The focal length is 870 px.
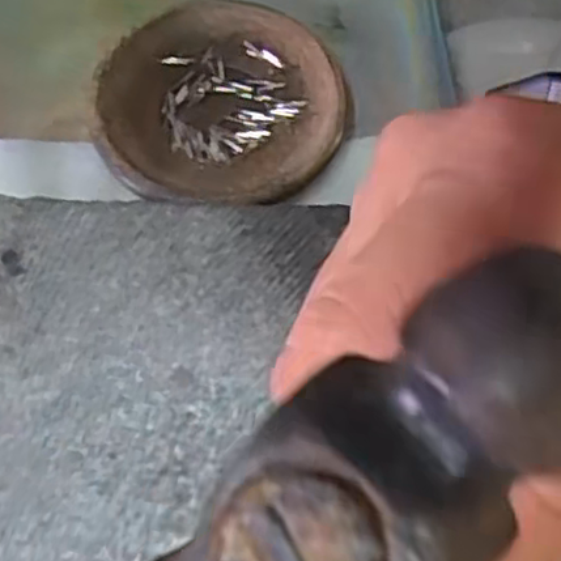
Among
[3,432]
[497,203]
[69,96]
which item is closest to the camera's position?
[497,203]

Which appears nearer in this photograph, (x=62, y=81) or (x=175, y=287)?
(x=175, y=287)

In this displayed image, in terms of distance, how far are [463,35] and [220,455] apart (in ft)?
3.147

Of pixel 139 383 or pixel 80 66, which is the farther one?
pixel 80 66

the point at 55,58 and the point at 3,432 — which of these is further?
the point at 55,58

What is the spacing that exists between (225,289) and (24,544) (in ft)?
0.321

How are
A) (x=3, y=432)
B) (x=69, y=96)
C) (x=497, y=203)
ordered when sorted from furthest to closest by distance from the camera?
(x=69, y=96) > (x=3, y=432) > (x=497, y=203)

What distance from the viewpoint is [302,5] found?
1.388 ft

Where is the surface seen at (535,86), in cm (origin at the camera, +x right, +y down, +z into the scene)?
(7.6, -5.8, 25.9)

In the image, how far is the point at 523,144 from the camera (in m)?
0.131

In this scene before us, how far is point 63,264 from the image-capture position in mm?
294

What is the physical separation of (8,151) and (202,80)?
0.306 feet

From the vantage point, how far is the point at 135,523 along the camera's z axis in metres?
0.259

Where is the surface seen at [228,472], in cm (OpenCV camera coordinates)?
(-1.6, 5.7, 26.7)

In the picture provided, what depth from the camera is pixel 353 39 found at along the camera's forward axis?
1.355 feet

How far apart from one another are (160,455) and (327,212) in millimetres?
101

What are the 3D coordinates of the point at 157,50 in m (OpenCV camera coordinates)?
(-0.057, -0.107, 0.396)

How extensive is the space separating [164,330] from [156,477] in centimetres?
4.7

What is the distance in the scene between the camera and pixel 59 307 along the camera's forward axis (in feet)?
0.943

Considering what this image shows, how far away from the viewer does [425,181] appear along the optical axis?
0.137 metres

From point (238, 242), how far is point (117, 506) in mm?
94

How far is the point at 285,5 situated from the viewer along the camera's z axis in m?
0.422

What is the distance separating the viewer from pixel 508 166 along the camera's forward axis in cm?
12.9
